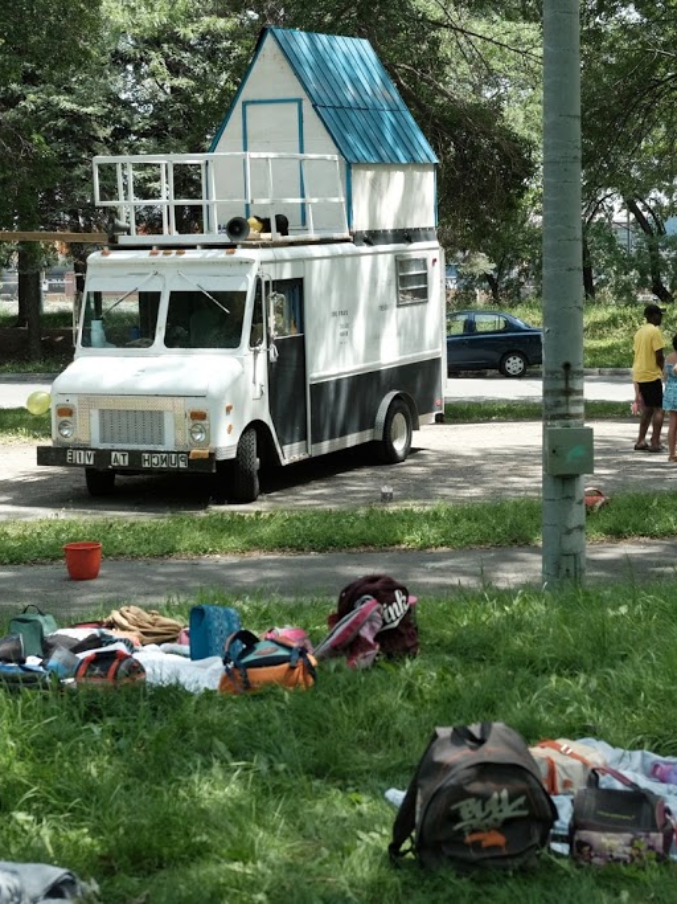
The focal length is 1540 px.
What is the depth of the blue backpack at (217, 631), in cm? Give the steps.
Edges: (213, 604), (213, 657)
Real size ≈ 29.0 cm
Size in pixels = 657 − 604 = 53 px
Distance = focal length × real size / size in pixels = 1540 × 29.0 / 53 = 842.6 cm
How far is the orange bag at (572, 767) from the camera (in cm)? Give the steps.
Edges: (533, 758), (605, 758)
Real size ≈ 29.0 cm
Size in pixels = 605 − 533 = 72 px
Distance = focal length × real size / size in pixels = 1540 × 29.0 / 72 = 620.3 cm
